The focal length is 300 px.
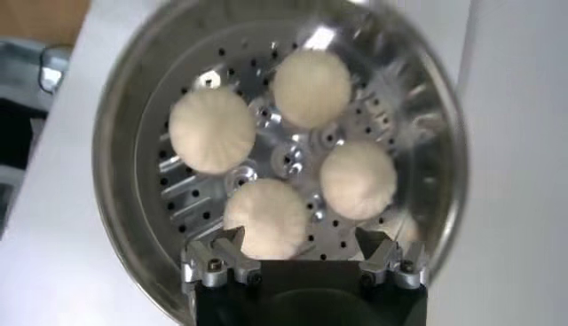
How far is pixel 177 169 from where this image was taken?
0.880 ft

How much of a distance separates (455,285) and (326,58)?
43.8 centimetres

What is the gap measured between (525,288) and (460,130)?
0.438 metres

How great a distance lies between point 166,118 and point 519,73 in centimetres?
63.5

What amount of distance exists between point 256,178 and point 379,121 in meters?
0.140

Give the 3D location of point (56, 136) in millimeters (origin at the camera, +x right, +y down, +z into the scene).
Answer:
(-308, -39, 388)

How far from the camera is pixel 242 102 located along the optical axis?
0.266 m

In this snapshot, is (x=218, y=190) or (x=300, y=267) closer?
(x=300, y=267)

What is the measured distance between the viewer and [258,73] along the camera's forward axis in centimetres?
29.4

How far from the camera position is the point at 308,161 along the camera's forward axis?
29.5 centimetres

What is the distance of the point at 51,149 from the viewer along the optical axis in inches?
15.17

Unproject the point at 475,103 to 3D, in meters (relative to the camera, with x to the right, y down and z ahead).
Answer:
(0.335, -0.113, 0.520)

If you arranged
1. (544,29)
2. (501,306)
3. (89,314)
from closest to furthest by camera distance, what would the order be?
(89,314) < (501,306) < (544,29)

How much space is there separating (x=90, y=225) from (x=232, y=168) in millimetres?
244

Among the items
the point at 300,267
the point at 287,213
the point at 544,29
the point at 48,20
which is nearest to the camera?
the point at 300,267

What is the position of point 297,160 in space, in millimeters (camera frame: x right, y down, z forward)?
(10, -6, 293)

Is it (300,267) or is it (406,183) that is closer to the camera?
(300,267)

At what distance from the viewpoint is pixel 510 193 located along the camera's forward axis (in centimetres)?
52.4

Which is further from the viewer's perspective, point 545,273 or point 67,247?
point 545,273

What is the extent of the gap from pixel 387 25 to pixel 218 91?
0.162 metres

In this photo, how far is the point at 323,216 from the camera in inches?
11.59

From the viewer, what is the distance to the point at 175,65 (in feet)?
0.880

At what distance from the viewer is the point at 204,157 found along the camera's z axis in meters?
0.247
